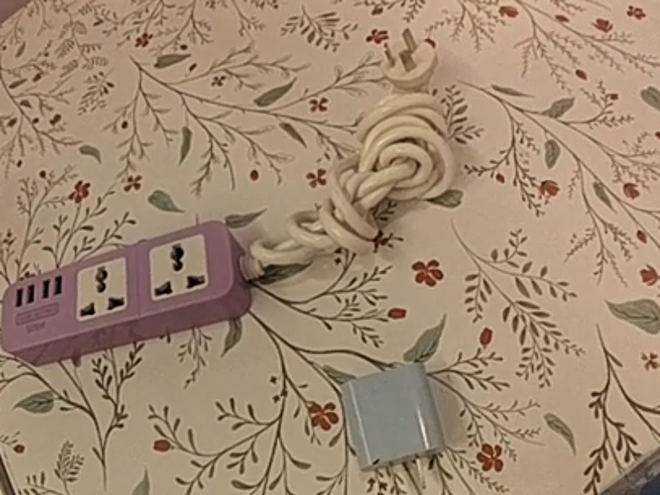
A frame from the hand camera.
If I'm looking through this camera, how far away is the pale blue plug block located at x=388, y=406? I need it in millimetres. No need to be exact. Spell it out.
Two hundred forty-seven millimetres
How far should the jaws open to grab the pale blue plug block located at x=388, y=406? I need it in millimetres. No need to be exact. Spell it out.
Forty-one millimetres
